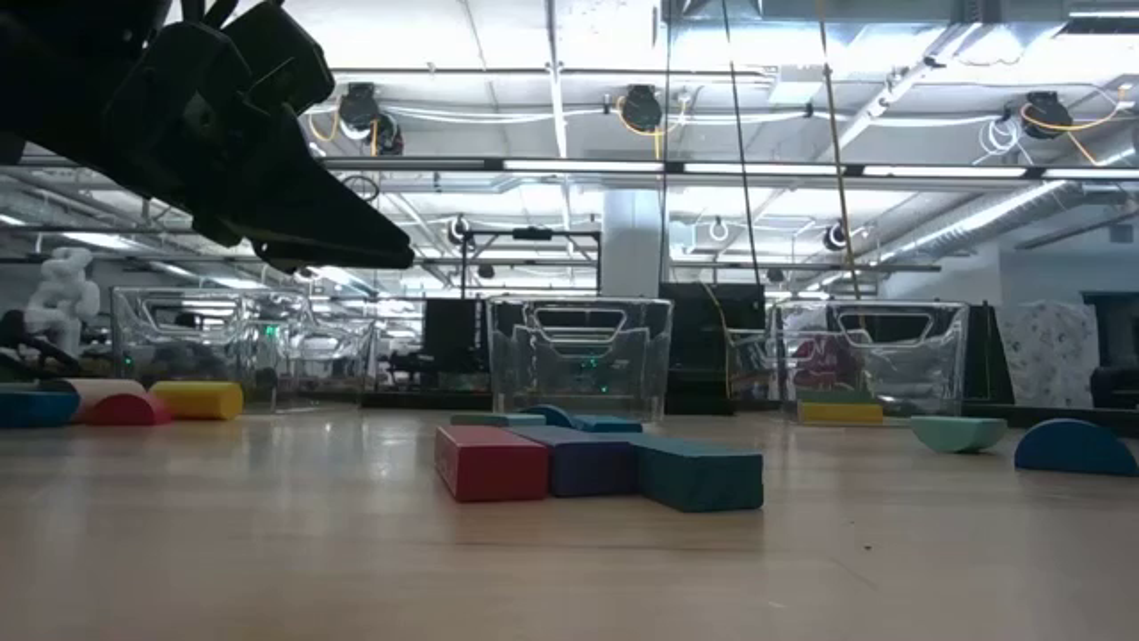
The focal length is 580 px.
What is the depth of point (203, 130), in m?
0.23
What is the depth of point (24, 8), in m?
0.27
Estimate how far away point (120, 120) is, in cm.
19.8
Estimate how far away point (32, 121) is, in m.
0.26
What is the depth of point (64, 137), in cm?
26.4
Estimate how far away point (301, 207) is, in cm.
26.8
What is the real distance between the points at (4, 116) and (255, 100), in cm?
10.5
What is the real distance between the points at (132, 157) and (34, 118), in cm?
11.5
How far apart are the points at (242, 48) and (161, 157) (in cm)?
5.2
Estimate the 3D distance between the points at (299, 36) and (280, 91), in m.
0.03
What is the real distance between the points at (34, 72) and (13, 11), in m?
0.04
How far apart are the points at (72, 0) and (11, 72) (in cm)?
4.2
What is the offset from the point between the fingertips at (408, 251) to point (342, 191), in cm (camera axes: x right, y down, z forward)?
-2.3, -2.5, -2.9
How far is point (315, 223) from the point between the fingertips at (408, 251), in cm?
4.8
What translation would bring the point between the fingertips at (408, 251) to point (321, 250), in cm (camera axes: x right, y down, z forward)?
-5.0, -0.2, 1.0
